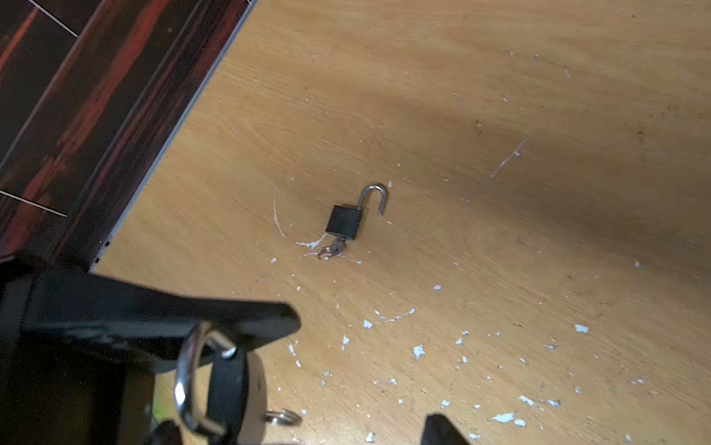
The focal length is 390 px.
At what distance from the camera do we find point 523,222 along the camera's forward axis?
13.67 inches

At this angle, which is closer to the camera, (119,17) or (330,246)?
(330,246)

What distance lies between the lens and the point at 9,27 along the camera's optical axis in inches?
16.48

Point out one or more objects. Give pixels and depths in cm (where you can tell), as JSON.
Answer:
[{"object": "small ring", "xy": [285, 417]}, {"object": "padlock", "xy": [228, 389], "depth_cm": 11.7}]

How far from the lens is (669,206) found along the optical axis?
31.5 cm

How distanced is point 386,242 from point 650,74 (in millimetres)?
244

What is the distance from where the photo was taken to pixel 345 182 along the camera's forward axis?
16.75 inches

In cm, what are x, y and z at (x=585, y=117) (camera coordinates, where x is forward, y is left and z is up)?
(35.5, -18.6, 8.2)

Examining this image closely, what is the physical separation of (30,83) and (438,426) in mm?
619

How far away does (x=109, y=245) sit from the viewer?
0.55 metres

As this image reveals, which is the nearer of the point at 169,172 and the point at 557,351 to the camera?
the point at 557,351

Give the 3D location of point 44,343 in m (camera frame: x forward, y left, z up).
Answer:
(0.110, 0.098, -0.036)

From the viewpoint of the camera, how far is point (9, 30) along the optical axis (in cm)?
42.0

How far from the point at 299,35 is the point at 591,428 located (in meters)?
0.50

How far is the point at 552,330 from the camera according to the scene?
0.32 metres

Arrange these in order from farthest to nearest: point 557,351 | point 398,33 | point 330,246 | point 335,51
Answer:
point 335,51 → point 398,33 → point 330,246 → point 557,351

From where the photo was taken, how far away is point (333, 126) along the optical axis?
17.95 inches

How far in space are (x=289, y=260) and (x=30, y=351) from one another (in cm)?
31.8
